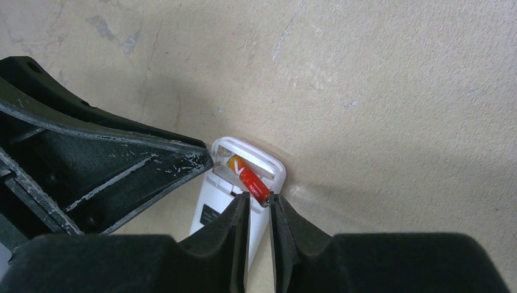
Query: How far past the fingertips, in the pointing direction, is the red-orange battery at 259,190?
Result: ~0.8 centimetres
